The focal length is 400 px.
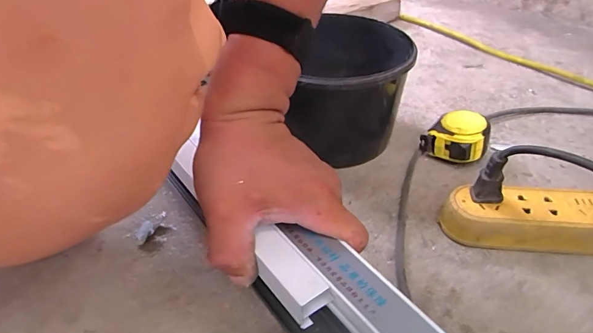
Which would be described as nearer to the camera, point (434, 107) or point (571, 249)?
point (571, 249)

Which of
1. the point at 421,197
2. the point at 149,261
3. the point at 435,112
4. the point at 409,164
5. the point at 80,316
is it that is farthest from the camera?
the point at 435,112

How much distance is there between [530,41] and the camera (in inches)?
27.42

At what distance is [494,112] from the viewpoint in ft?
1.722

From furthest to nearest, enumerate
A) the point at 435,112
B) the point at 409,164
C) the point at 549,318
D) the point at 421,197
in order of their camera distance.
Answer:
1. the point at 435,112
2. the point at 409,164
3. the point at 421,197
4. the point at 549,318

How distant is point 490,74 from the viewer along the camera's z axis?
60.9cm

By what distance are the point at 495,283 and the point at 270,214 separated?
20.5cm

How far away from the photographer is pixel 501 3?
87.6 centimetres

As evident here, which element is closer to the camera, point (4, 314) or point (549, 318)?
point (549, 318)

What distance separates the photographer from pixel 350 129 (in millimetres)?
447

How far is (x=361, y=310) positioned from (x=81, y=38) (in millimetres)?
170

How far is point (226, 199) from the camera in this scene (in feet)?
0.746

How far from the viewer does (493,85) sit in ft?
1.891

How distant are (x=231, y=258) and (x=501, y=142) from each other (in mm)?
373

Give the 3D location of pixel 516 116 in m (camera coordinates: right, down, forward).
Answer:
(0.284, -0.065, 0.511)

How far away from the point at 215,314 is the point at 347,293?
0.149 m

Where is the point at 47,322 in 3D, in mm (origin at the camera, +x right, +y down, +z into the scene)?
(-194, 122, 320)

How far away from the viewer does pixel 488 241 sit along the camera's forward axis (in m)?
0.339

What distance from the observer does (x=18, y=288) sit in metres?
0.342

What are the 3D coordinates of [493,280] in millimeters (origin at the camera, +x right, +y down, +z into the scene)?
(160, 93, 318)

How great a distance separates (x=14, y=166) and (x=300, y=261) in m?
0.161

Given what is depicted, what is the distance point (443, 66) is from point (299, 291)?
0.530 metres
